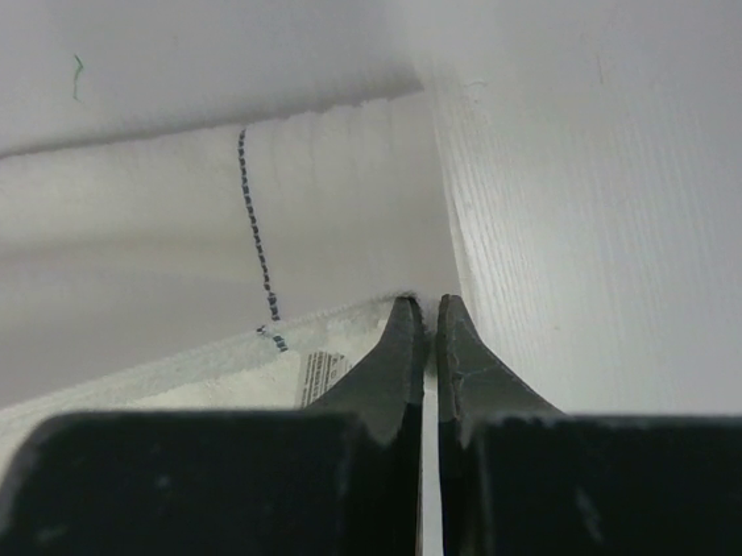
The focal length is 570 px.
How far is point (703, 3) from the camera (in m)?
0.235
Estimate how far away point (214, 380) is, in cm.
24.4
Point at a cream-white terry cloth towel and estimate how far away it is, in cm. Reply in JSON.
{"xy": [82, 260], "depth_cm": 23.6}
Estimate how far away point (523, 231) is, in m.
0.256
